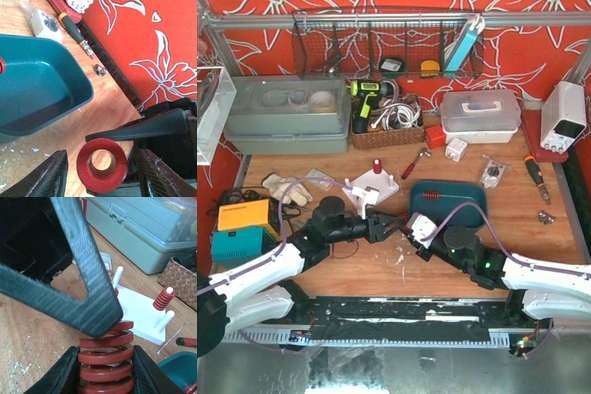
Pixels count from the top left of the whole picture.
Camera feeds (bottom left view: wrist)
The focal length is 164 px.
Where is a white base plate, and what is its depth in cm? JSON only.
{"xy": [139, 310], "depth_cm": 37.0}
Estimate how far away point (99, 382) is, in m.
0.076
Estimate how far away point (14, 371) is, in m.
0.228
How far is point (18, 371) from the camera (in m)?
0.228
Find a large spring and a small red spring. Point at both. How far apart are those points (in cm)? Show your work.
Large spring: pixel (106, 363), depth ≈ 7.5 cm
Small red spring: pixel (164, 298), depth ≈ 36.7 cm
Difference in the image plane ≈ 13.6 cm
Depth difference = 36.7 − 7.5 = 29.2 cm
Distance = √(difference in the image plane² + depth difference²) = √(13.6² + 29.2²) = 32.2 cm
